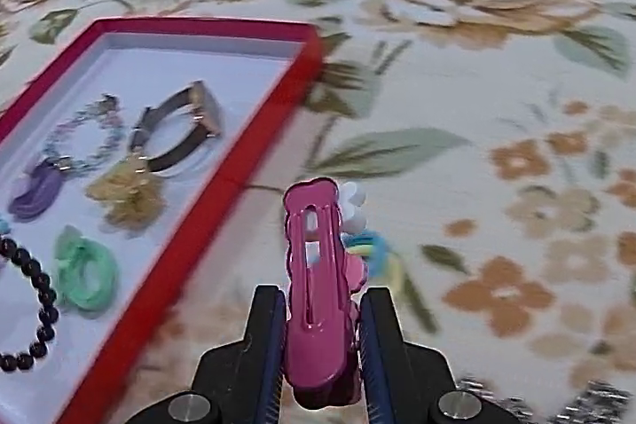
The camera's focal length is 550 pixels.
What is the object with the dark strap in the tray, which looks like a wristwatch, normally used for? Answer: A wristwatch is normally worn on the wrist to tell the time.
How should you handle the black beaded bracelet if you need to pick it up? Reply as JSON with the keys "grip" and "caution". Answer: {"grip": "pinch a few beads gently between the fingertips", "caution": "avoid pulling hard, as the string could stretch or snap"}
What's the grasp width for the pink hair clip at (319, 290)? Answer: Approx. 1.6 cm.
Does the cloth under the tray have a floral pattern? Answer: Yes, it has flowers and leaves.
